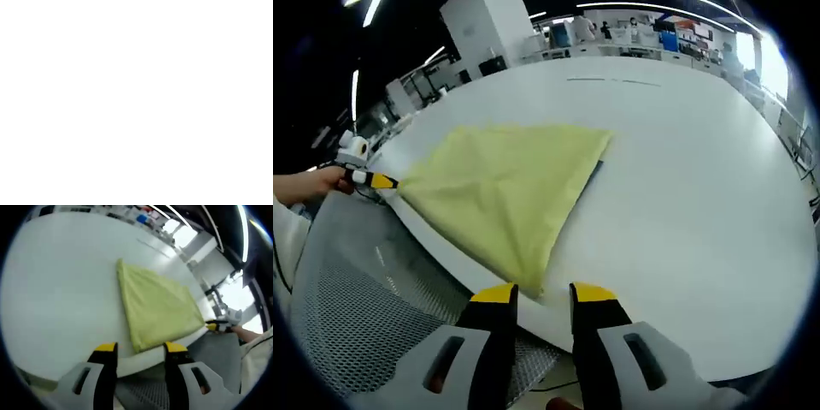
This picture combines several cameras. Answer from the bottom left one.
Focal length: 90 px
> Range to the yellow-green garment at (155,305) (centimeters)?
21.5 centimeters
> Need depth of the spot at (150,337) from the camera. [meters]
0.158 meters
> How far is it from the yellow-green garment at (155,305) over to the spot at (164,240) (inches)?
101.3 inches
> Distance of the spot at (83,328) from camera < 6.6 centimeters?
no
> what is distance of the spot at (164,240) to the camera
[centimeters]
196.0 centimeters
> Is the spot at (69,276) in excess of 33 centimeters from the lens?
no
